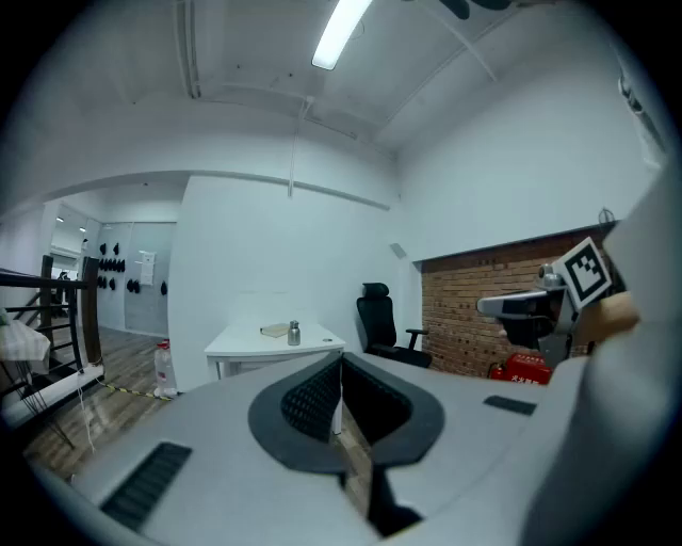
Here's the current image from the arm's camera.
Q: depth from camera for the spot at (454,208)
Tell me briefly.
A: The distance from the camera to the spot at (454,208) is 1395 millimetres.
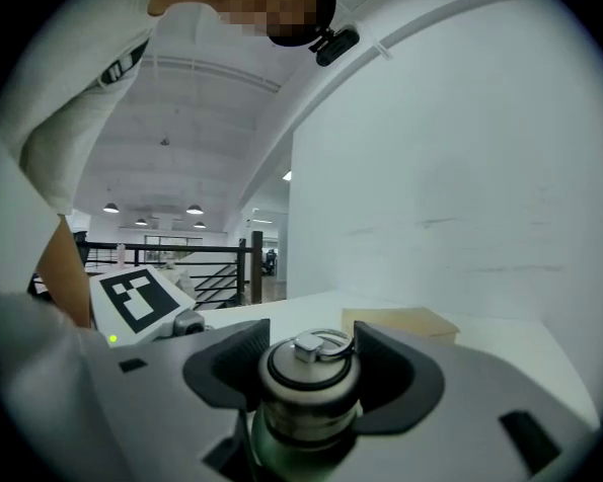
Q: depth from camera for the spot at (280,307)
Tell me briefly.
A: The distance from the camera to the spot at (280,307) is 503 millimetres.
